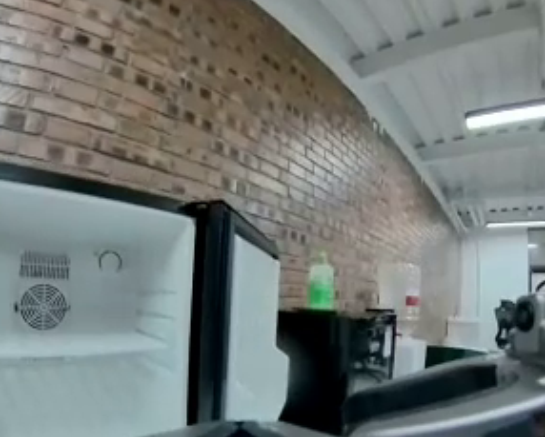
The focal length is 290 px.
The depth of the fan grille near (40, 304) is 0.38 m.
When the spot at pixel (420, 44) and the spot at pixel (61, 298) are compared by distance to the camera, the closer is the spot at pixel (61, 298).
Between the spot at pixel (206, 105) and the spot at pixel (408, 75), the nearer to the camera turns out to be the spot at pixel (206, 105).
